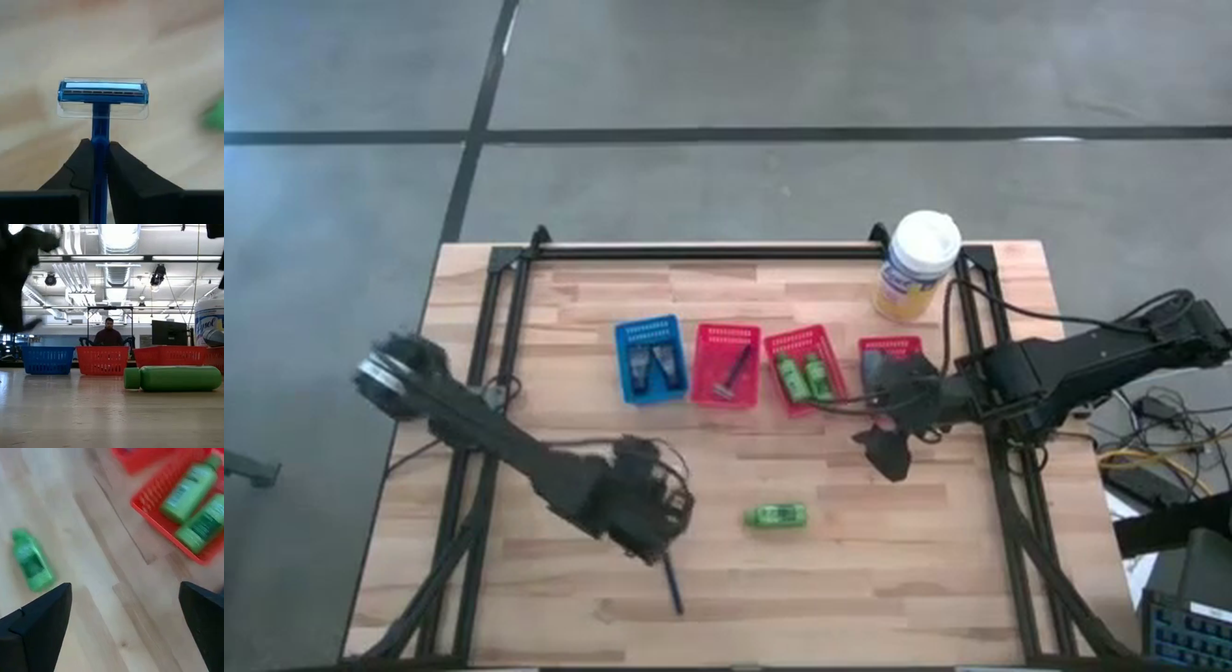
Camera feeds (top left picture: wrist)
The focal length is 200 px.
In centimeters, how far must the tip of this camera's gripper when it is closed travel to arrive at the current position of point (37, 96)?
8.2

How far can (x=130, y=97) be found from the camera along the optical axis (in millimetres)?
98

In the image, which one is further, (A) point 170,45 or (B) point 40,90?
(A) point 170,45

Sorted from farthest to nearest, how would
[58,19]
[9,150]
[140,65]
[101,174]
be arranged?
[140,65] > [58,19] > [9,150] > [101,174]

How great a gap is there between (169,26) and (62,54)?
11.3cm

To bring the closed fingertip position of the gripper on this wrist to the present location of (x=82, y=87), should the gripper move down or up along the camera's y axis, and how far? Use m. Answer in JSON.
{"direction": "up", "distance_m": 0.032}

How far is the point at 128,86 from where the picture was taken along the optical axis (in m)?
0.10

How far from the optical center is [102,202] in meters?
0.10

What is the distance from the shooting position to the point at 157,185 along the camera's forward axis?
64 mm

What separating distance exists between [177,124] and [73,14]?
142mm

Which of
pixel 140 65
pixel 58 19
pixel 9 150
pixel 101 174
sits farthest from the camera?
pixel 140 65

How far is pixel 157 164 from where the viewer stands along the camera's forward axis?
197 mm

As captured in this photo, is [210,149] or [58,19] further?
[210,149]

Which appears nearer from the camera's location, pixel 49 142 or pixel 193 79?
pixel 49 142

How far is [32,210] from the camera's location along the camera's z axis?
0.110 ft

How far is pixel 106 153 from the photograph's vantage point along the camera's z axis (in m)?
0.10

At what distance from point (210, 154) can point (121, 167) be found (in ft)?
0.57

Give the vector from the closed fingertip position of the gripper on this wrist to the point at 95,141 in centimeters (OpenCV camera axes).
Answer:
(-0.1, -0.6, -1.0)

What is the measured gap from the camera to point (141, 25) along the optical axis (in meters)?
0.20

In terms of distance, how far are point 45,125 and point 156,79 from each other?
113mm

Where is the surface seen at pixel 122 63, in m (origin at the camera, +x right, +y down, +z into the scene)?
(0.009, -0.045, 0.191)

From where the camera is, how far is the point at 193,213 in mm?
38

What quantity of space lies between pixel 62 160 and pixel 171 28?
167 millimetres

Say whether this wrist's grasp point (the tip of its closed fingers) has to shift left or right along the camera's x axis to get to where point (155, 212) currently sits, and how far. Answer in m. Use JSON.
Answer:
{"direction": "right", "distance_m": 0.017}

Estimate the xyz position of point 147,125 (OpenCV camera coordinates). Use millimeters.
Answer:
(33, 13, 196)

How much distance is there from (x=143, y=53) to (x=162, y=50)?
22 millimetres

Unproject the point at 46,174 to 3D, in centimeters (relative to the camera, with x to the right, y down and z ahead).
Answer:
(-5.4, 5.2, 16.0)
